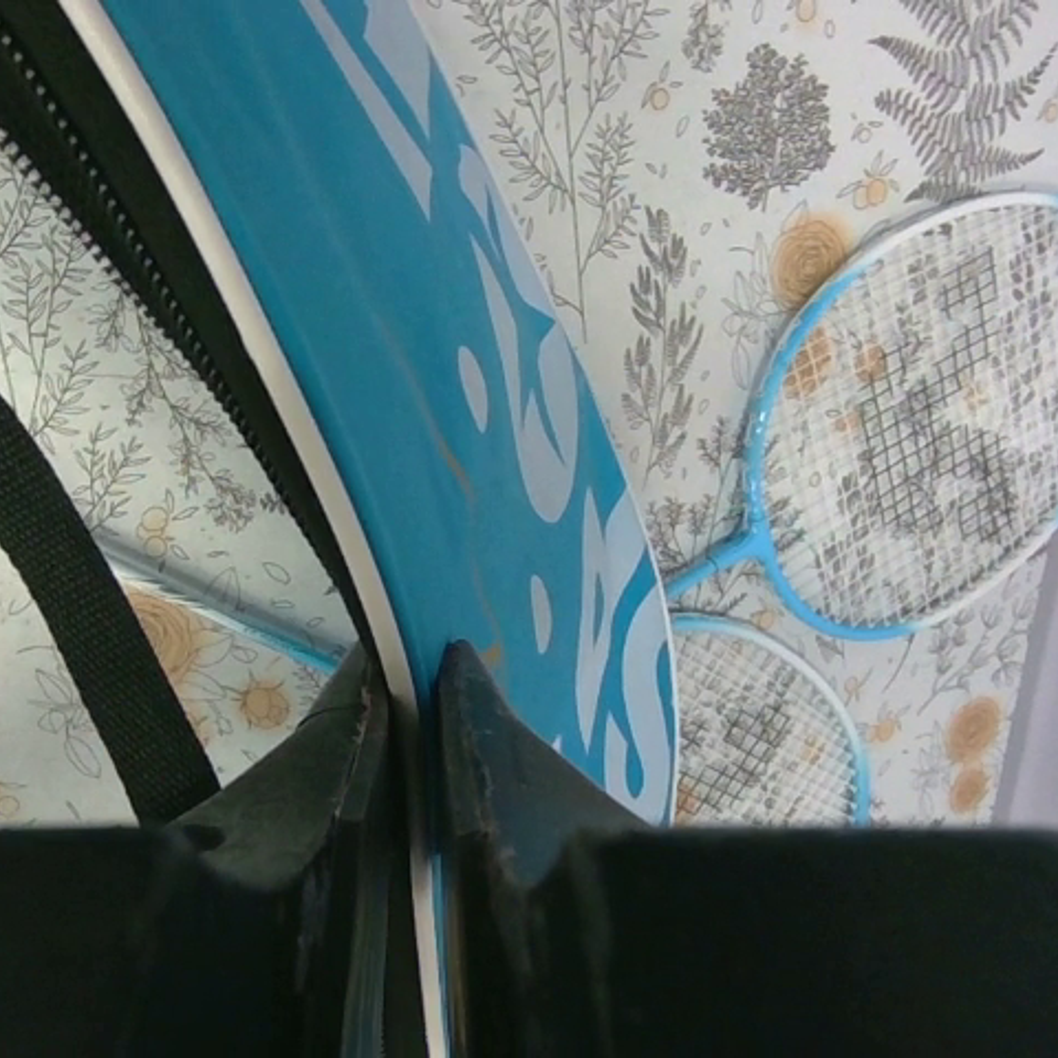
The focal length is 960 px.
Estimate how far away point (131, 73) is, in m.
0.091
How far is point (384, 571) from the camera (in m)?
0.119
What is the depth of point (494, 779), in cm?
8.9
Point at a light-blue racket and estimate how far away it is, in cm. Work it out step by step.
Position in the image: (940, 406)
Edge pixels: (835, 632), (1039, 195)
Size in pixels = sqrt((1039 - 835)**2 + (632 - 195)**2) = 482 px
True size ~ 22.0 cm
Depth = focal length * true size / size in pixels = 960 * 22.0 / 482 = 43.8 cm
